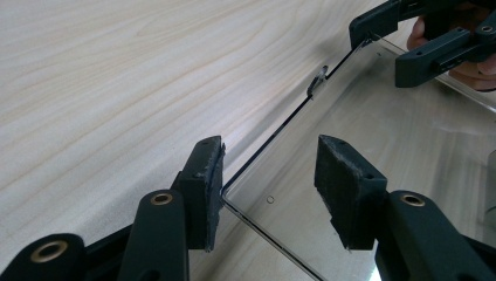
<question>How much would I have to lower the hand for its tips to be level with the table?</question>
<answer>Approx. 35 mm</answer>
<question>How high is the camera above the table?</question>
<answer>Approx. 128 mm</answer>
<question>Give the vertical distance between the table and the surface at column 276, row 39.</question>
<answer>Approx. 0 mm</answer>
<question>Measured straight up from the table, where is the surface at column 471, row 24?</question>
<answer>Approx. 65 mm</answer>
